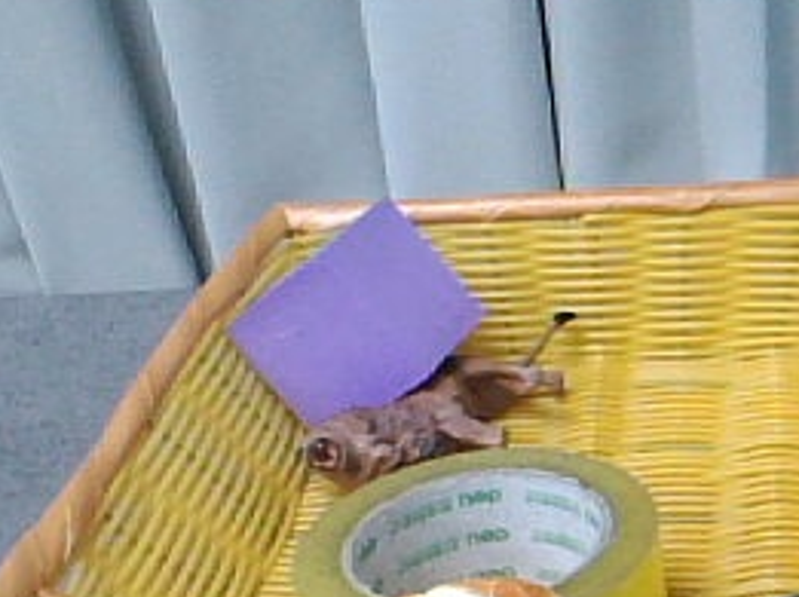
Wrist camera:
Would the test x > width / 2 evaluate to true for the tape? Format: JSON
=> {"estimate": "yes"}
Splitting the image down the middle and listing items per half, on which half's list, right or left, does the tape appear? Format: JSON
=> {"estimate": "right"}
Rotate this image 180 degrees: would the purple block at (353, 329) then appear higher than the tape? Format: JSON
=> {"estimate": "no"}
